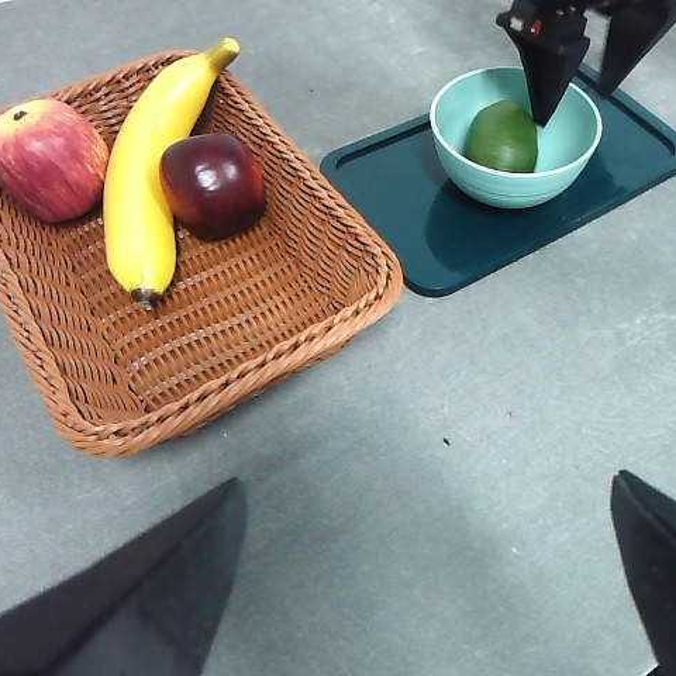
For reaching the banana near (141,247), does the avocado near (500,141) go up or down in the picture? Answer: down
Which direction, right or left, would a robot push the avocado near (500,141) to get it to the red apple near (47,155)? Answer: left
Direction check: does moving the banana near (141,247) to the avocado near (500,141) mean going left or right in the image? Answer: right
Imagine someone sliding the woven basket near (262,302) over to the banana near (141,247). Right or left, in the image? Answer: left
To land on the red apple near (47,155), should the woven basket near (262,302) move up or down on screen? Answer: up
